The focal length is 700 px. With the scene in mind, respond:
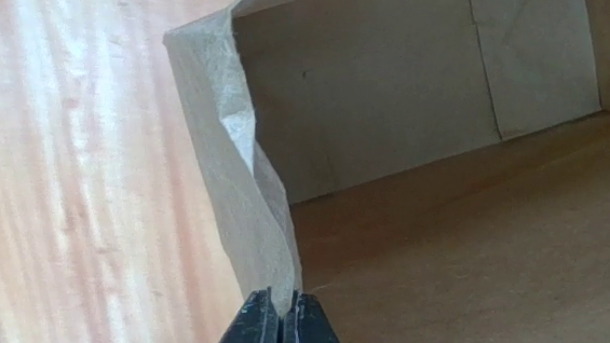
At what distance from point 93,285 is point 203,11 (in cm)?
18.4

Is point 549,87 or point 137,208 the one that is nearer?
point 137,208

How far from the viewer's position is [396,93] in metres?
0.451

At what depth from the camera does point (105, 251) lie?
427 millimetres

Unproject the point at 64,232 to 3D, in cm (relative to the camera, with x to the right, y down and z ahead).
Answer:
(-15.0, 3.8, 42.5)

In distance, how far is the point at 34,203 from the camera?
1.392ft

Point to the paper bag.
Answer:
(602, 217)

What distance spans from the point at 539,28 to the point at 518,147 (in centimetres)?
8.4

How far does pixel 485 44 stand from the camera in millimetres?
458

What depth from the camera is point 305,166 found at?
1.451ft

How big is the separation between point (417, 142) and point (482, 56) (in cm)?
7.0

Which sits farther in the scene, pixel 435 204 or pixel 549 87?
pixel 549 87

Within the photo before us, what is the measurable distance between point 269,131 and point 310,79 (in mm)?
41

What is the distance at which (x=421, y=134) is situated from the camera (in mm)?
452

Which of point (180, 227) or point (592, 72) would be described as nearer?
point (180, 227)

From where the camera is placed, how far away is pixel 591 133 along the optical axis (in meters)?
0.424

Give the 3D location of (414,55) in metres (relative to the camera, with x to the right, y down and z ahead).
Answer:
(0.069, -0.073, 0.452)

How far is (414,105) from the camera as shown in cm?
45.2
